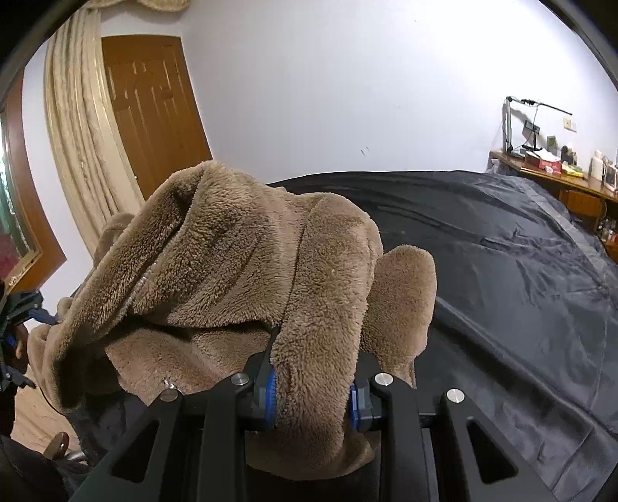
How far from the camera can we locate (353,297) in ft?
0.323

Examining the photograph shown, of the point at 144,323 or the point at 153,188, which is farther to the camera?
the point at 153,188

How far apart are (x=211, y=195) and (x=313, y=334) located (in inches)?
2.96

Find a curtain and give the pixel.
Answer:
(81, 135)

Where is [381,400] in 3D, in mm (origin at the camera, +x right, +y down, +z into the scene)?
(26, 47, 74)

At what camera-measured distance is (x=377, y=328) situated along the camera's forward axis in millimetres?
110

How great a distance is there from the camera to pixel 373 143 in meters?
1.446

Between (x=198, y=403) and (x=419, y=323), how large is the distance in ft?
0.342

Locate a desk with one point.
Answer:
[589,184]

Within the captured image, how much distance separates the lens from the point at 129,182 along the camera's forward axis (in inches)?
42.67

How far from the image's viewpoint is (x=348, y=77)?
3.872 ft

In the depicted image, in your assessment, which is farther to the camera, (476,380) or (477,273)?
(477,273)

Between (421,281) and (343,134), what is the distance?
1654 mm

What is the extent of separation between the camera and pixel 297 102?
1.397 metres

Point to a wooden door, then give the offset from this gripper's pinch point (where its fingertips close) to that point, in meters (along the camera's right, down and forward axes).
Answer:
[154, 116], offset (-1.224, -1.239, 1.157)

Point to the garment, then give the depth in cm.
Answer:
[239,270], 11.4 cm

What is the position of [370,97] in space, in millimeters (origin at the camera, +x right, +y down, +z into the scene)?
(398, -1124, 1236)

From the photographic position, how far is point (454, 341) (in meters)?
0.154

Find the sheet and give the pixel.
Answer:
(521, 289)

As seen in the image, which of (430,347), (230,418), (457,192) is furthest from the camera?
(457,192)

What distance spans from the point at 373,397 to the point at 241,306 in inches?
2.87

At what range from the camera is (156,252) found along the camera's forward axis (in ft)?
0.335
